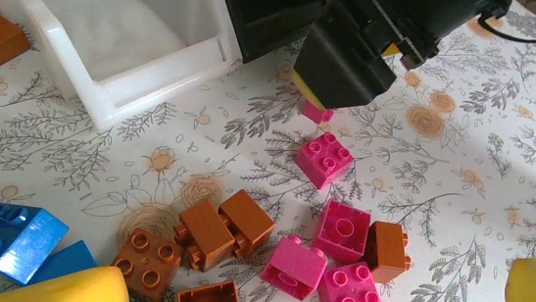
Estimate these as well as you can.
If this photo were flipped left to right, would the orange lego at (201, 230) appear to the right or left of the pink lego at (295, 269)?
Right

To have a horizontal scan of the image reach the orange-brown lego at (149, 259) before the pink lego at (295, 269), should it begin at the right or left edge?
Left

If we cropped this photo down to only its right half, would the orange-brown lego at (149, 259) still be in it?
No

